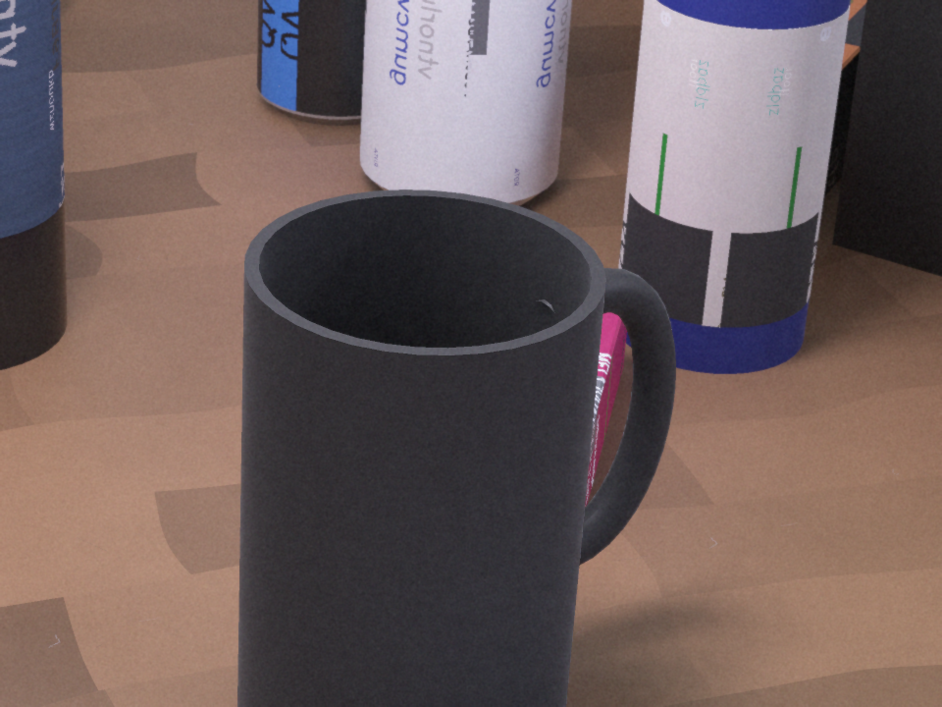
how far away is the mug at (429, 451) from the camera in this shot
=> 49 cm
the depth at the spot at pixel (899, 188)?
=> 76 cm
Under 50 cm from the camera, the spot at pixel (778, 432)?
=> no
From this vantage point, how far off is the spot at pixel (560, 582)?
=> 52 cm
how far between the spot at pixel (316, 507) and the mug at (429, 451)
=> 3 cm
